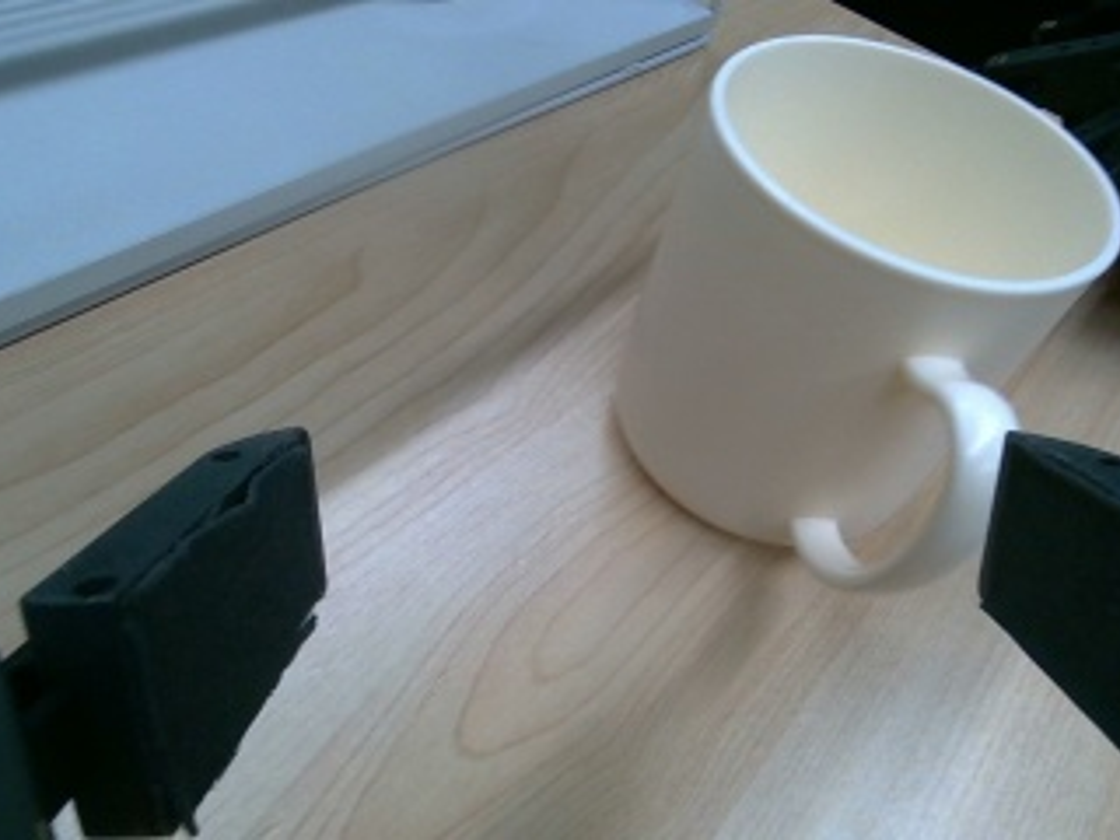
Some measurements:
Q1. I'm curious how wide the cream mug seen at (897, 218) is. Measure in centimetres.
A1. 7.1 centimetres

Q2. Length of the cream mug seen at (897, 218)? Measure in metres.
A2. 0.114 metres

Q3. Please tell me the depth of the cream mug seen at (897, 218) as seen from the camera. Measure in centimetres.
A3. 18.8 centimetres

